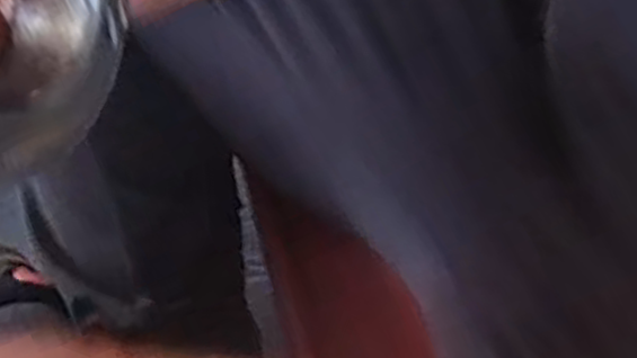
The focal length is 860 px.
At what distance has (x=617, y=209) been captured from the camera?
0.360 m

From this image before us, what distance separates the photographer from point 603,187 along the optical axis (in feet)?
1.194

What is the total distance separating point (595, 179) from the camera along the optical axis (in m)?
0.367

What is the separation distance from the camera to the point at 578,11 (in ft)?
1.156
